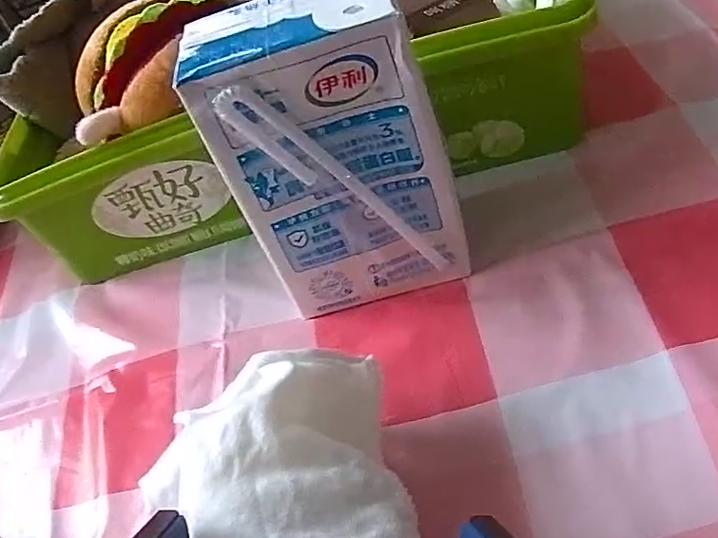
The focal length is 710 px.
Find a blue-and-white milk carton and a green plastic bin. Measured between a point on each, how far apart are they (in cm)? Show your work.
Blue-and-white milk carton: pixel (336, 152), depth ~ 20.3 cm
Green plastic bin: pixel (515, 104), depth ~ 24.8 cm
Gap across the image ~ 7.8 cm
Depth gap = 24.8 - 20.3 = 4.5 cm
Straight-line distance = sqrt(gap across the image**2 + depth gap**2) = sqrt(7.8**2 + 4.5**2) = 9.0 cm
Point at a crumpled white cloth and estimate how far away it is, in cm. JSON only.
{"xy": [305, 521], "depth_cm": 14.9}
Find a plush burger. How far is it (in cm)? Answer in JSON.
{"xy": [136, 56], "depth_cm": 24.4}
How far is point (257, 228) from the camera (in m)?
0.223
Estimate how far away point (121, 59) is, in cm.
24.3
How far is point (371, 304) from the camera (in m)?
0.253
